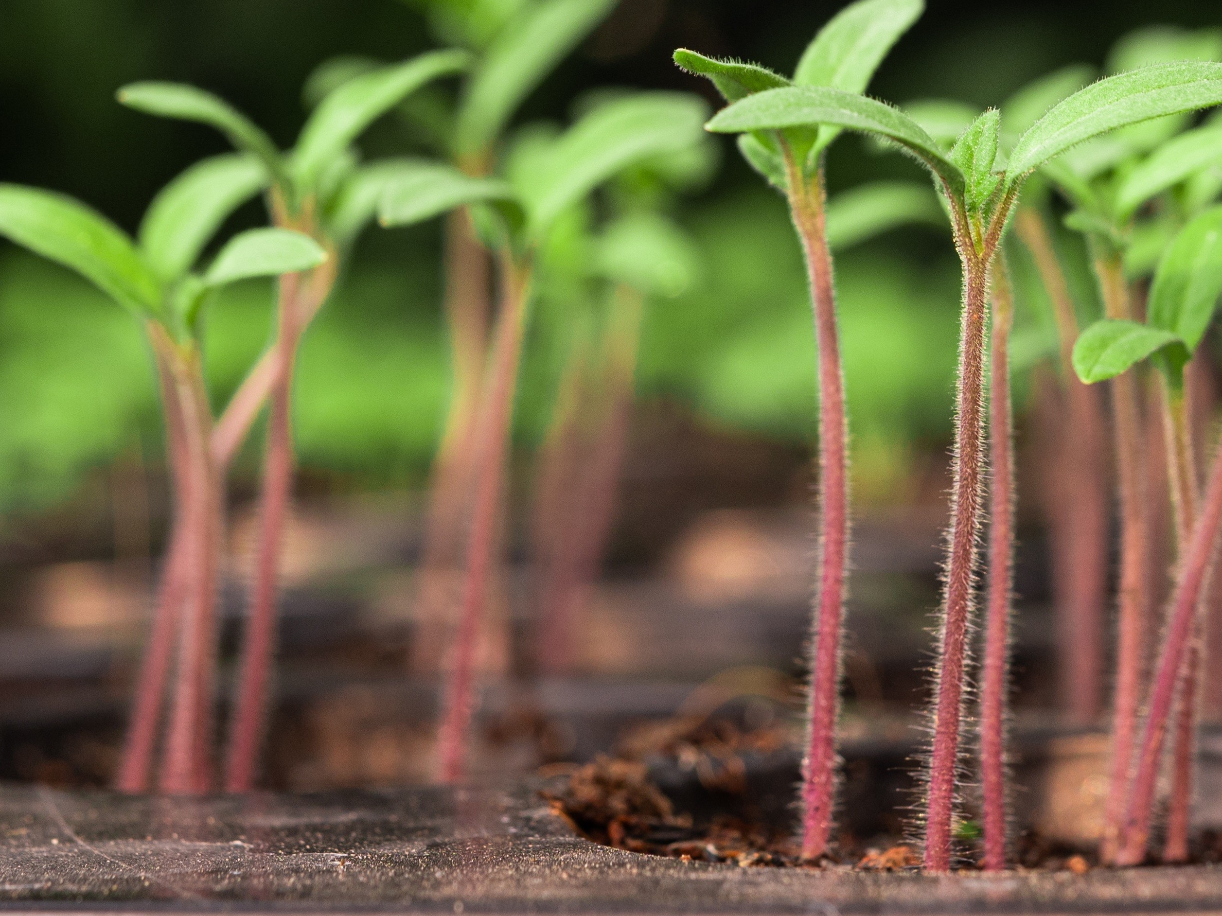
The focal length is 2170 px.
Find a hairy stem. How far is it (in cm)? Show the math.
Position in the image: (829, 521)
Opposite edges: (817, 171), (823, 853)
Size in pixels = sqrt((823 - 817)^2 + (853 - 171)^2) = 682 px
Physical size: about 5.3 cm
Distance = focal length * physical size / size in pixels = 2170 * 5.3 / 682 = 16.9 cm
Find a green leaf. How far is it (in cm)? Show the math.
Position in the image: (836, 114)
Opposite edges: (724, 108), (961, 170)
Size in pixels = sqrt((961 - 724)^2 + (170 - 108)^2) = 245 px
Physical size: about 1.6 cm
Distance = focal length * physical size / size in pixels = 2170 * 1.6 / 245 = 14.2 cm
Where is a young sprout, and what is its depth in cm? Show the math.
Position in the image: (805, 207)
Opposite edges: (817, 35), (823, 853)
Size in pixels = sqrt((823 - 817)^2 + (853 - 35)^2) = 818 px
Physical size: about 6.3 cm
Distance = focal length * physical size / size in pixels = 2170 * 6.3 / 818 = 16.7 cm
